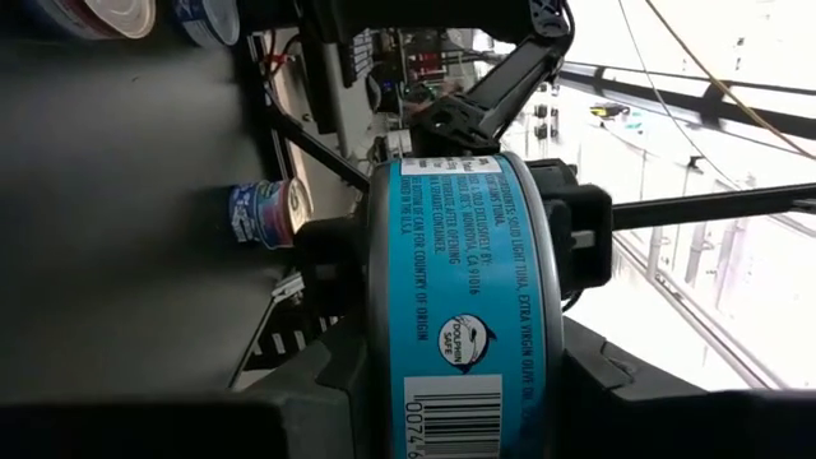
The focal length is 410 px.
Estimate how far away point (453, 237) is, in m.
0.08
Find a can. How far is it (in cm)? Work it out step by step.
Location: (466, 324)
Edges: (368, 313), (560, 303)
Size in the image = √((560 - 368)² + (313 - 303)²) = 192 px
True size ≈ 3.5 cm
Depth = focal length × true size / size in the image = 410 × 3.5 / 192 = 7.5 cm
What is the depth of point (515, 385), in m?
0.07
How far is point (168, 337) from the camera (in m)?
0.35
